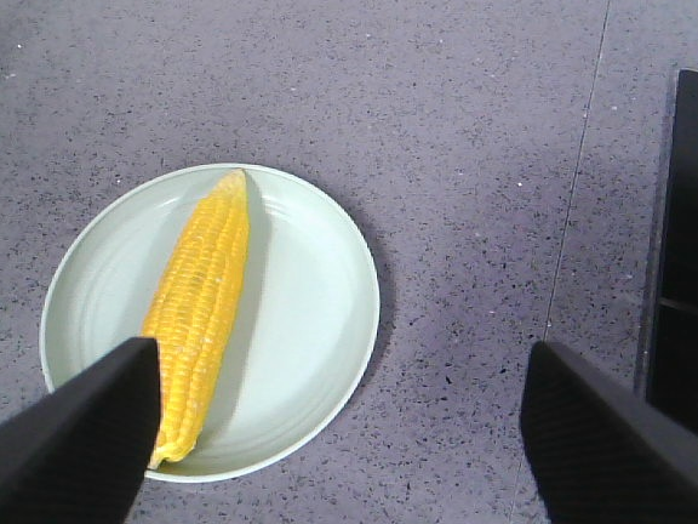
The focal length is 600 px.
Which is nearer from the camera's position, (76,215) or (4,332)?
(4,332)

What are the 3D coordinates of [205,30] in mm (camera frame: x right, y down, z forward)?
(-119, -192, 492)

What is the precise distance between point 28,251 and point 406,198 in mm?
256

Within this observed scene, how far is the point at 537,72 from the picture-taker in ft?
1.540

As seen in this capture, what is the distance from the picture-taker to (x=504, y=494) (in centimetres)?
33.3

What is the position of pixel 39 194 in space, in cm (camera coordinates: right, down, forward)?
(-21.7, -4.7, 42.1)

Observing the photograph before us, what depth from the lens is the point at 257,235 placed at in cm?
39.4

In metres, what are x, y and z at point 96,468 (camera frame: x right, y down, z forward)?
(-0.034, 0.028, 0.083)

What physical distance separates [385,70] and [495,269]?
187 mm

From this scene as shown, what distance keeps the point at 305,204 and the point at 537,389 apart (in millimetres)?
298

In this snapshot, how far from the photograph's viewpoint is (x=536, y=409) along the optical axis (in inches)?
4.26

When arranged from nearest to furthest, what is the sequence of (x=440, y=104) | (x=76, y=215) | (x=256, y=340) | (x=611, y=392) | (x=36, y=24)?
1. (x=611, y=392)
2. (x=256, y=340)
3. (x=76, y=215)
4. (x=440, y=104)
5. (x=36, y=24)

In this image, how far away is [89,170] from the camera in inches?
16.93

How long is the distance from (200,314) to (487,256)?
188 millimetres

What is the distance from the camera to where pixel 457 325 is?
1.232 feet

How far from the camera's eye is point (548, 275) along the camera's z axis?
1.281ft

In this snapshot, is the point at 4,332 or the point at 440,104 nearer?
the point at 4,332

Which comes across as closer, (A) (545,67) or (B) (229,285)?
(B) (229,285)

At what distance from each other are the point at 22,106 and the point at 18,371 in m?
0.213

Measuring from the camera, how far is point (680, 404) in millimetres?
350

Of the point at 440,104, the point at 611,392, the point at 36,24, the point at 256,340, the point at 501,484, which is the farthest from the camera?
the point at 36,24

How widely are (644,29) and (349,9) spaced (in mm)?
244

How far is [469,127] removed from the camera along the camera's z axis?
0.445 m
